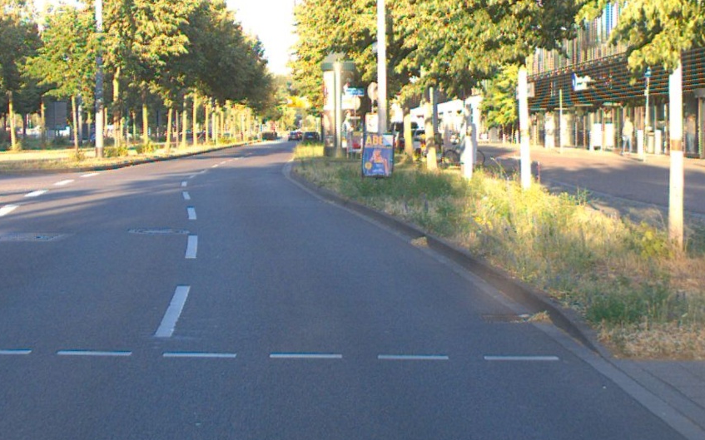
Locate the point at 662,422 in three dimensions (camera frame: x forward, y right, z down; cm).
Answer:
(706, 160, 99)

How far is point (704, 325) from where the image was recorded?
949cm

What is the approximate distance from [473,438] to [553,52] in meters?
15.6

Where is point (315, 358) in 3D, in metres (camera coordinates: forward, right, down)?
(8.89, -0.25, 0.86)

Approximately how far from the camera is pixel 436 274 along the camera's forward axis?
13973 millimetres

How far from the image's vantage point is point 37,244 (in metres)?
17.1

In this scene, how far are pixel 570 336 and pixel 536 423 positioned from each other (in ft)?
9.89

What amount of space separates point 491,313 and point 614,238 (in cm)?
475

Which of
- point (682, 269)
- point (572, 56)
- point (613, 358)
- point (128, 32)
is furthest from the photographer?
point (128, 32)

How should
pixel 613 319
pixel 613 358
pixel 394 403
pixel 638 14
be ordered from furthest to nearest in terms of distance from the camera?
pixel 638 14
pixel 613 319
pixel 613 358
pixel 394 403

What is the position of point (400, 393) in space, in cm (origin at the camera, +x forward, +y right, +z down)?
(774, 27, 93)

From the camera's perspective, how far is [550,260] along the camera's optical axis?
1362cm

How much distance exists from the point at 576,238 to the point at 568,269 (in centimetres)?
446

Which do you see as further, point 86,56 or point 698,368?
point 86,56

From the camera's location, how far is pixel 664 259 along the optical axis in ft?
42.0

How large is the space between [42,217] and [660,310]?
44.3 feet

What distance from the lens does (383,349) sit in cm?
927

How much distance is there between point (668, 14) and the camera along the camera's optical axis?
37.1 feet

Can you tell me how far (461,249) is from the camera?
15253mm

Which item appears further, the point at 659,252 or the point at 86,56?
the point at 86,56

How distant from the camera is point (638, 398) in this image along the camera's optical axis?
7654 mm

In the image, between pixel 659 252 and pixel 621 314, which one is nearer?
pixel 621 314

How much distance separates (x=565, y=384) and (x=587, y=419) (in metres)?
0.99
